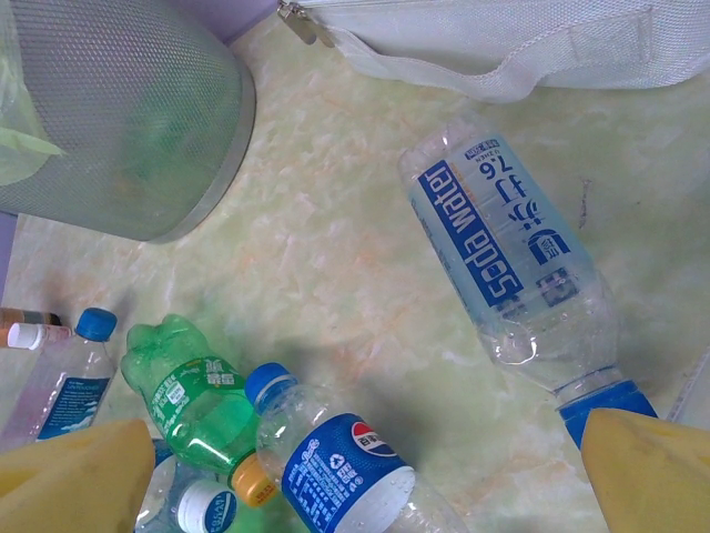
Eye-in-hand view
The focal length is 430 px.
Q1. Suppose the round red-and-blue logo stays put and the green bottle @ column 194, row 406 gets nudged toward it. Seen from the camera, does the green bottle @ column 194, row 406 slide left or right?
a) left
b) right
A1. b

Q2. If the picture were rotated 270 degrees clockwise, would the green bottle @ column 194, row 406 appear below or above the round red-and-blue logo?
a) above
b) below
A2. b

